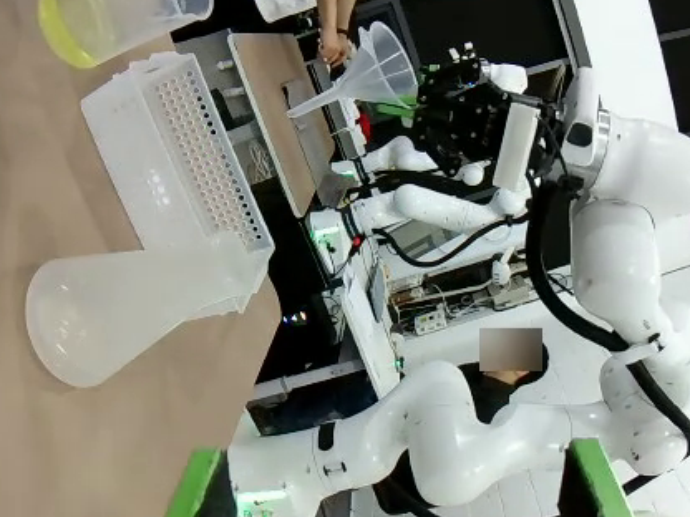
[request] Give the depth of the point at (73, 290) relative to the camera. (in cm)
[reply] 41.5 centimeters
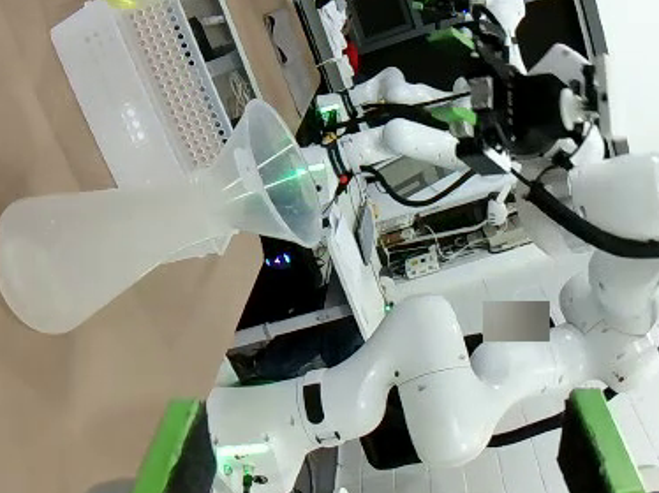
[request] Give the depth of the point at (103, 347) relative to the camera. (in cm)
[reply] 51.6 centimeters
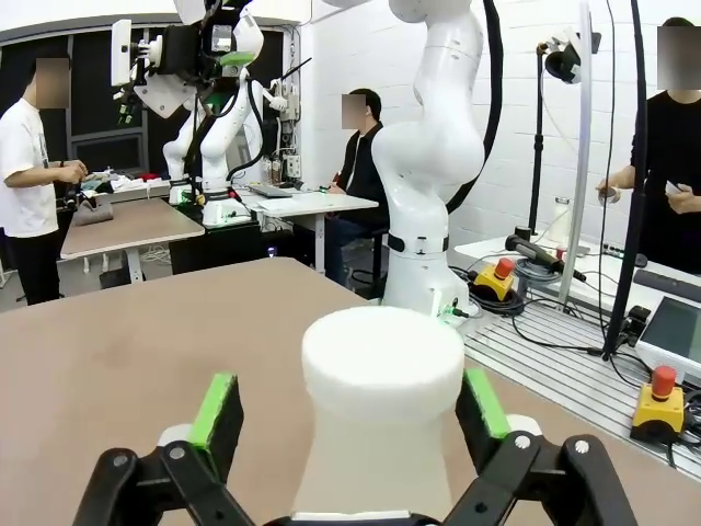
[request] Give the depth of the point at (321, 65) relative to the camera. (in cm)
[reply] 409.4 centimeters
